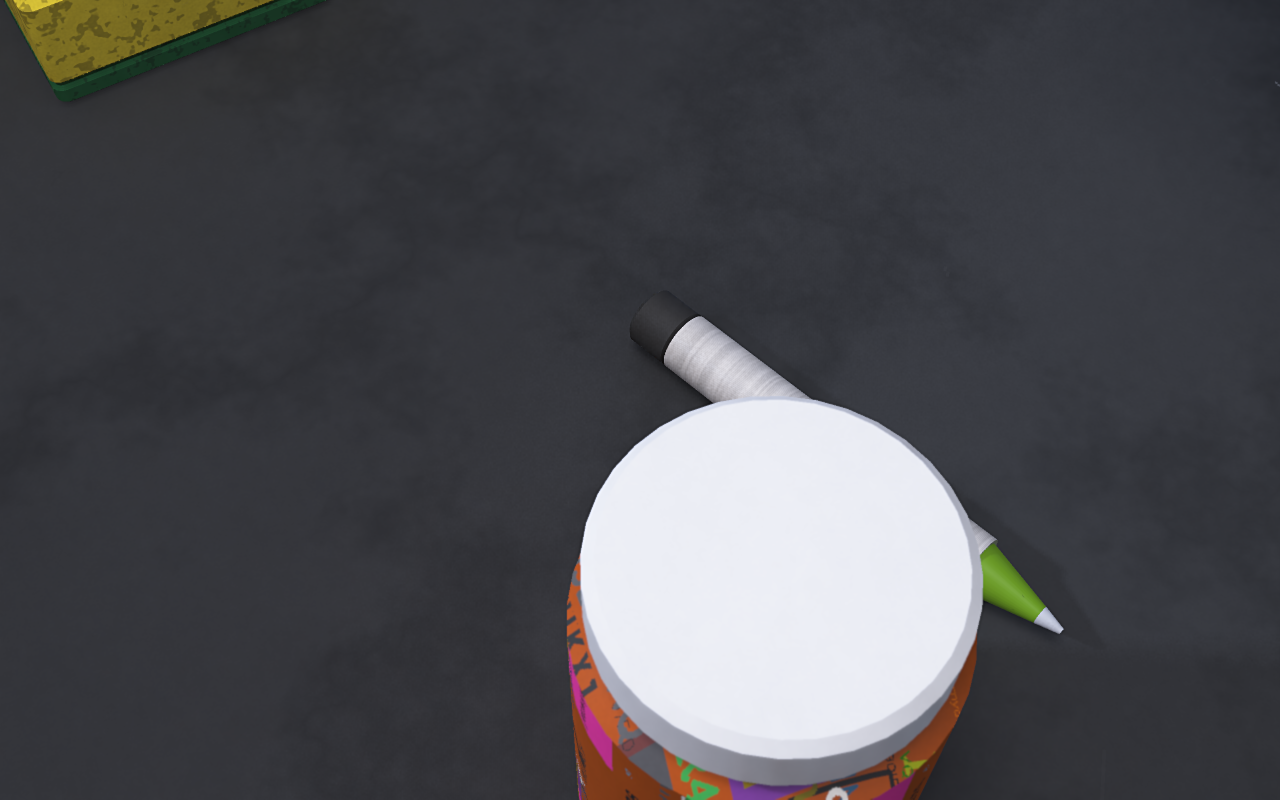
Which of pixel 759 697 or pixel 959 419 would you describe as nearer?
pixel 759 697

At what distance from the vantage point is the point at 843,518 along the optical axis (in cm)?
23.2

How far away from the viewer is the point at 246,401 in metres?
0.36

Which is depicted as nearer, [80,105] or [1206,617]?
[1206,617]

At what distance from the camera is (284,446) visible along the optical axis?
0.35m

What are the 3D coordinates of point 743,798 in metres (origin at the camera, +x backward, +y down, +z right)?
(-0.228, 0.058, 0.015)

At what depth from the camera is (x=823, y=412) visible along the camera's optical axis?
242 millimetres

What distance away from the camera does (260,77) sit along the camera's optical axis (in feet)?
1.36

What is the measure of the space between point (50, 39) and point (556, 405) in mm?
160

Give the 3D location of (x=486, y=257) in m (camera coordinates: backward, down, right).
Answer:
(-0.385, -0.035, -0.038)

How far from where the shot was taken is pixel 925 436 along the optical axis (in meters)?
0.36

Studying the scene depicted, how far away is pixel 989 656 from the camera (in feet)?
1.08

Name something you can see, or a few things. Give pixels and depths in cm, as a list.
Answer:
- jar (770, 611): 22.4 cm

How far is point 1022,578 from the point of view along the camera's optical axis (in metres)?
0.33

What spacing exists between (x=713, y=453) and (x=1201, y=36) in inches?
10.22

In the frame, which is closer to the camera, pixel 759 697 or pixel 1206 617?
pixel 759 697

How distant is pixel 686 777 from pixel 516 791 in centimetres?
9.2

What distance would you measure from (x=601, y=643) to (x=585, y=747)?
1.65 inches
